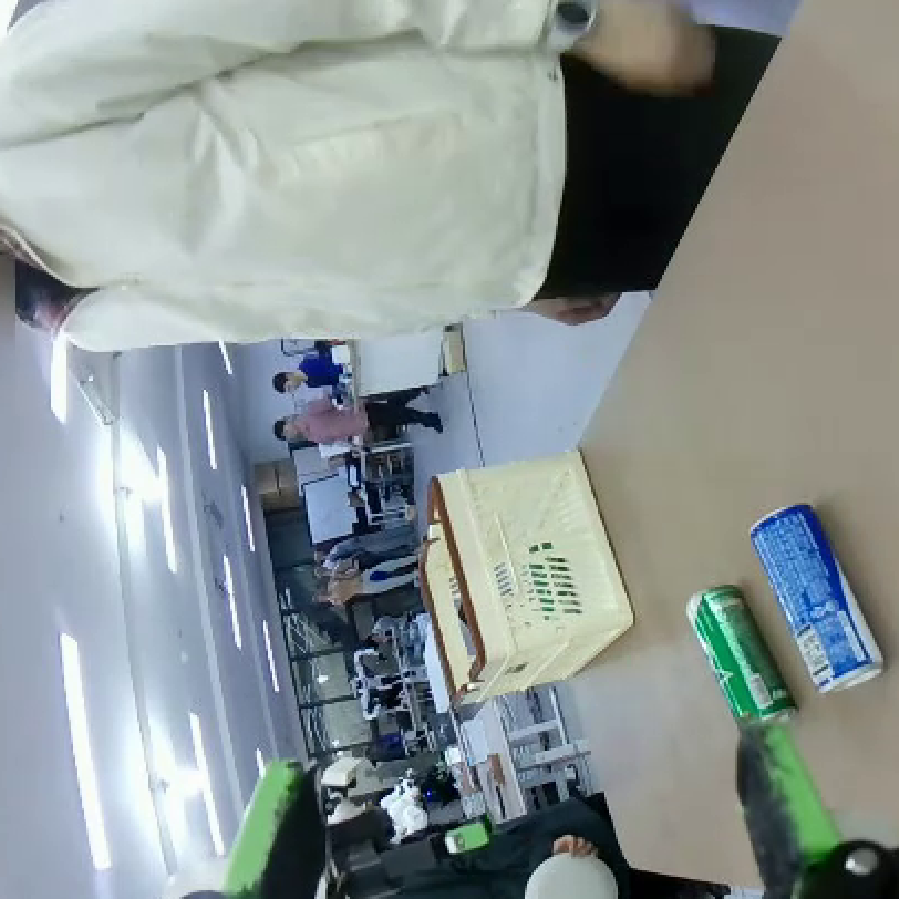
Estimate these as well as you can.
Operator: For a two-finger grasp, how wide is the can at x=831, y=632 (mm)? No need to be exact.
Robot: 52 mm.
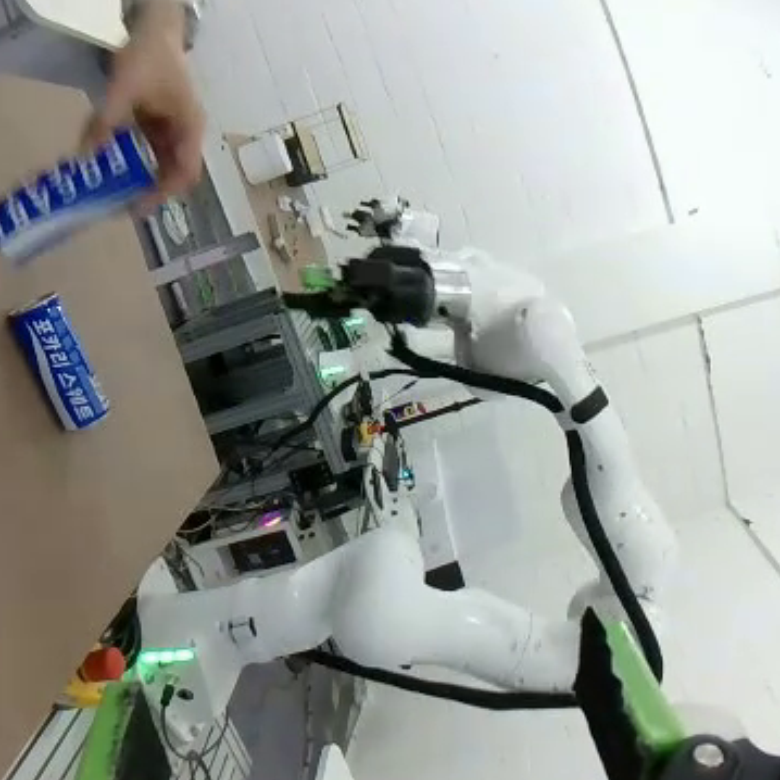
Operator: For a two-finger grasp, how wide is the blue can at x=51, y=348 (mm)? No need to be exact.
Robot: 51 mm.
